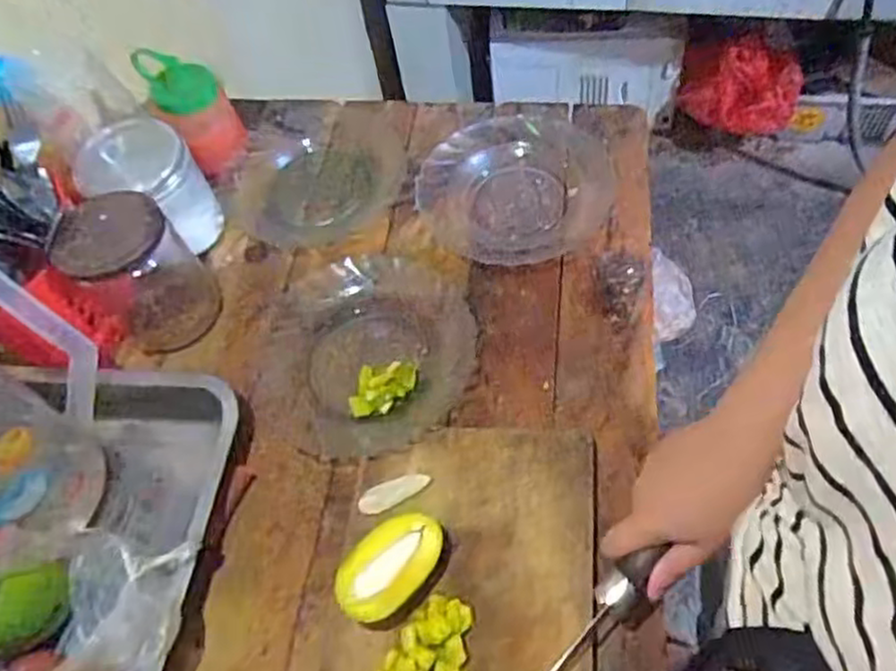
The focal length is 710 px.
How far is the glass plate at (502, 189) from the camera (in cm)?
71.1
